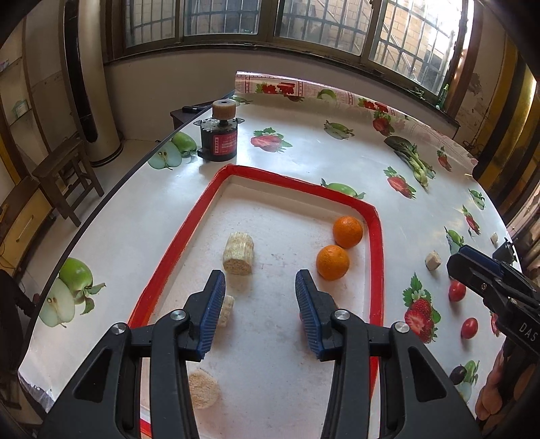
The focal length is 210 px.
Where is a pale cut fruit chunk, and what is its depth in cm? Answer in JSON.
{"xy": [239, 249], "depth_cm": 18.8}
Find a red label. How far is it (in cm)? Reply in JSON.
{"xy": [223, 142], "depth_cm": 28.8}
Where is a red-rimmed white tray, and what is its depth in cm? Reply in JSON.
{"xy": [274, 384], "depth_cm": 13.6}
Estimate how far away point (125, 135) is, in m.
1.65
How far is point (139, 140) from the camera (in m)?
1.68
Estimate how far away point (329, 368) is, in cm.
14.7
